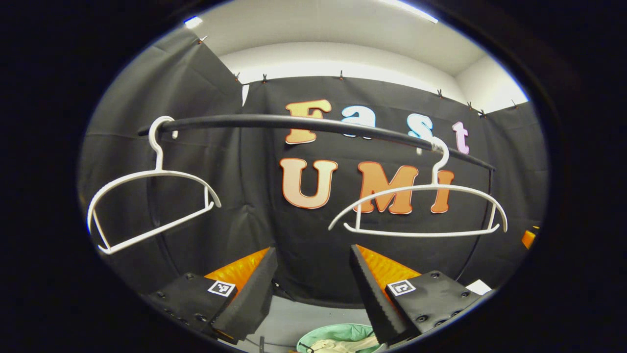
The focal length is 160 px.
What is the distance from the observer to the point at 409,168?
806 mm

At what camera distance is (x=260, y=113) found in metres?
0.976

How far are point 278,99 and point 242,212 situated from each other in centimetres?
91.0

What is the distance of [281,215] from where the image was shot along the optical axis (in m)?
0.988

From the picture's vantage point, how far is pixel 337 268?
2.906 feet

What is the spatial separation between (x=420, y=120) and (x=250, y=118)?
3.498 ft

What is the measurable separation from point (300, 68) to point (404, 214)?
1406mm

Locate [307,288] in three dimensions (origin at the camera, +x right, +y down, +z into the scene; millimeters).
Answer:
(-40, 969, 939)

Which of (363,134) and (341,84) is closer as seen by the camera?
(363,134)

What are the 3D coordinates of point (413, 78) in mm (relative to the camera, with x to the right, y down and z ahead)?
(842, -953, 844)

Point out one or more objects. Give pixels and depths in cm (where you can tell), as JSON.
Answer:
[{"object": "black rail", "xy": [313, 123], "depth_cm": 18.8}, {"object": "pale green hamper", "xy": [318, 336]}]

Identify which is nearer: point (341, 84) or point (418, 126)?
point (418, 126)

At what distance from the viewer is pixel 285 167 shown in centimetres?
94.2

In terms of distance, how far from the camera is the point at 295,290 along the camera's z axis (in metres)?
0.981

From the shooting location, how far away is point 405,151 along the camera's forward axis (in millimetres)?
815

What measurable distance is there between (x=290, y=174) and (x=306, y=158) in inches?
5.91

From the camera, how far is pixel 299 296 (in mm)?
967

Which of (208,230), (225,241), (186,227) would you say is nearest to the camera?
(186,227)
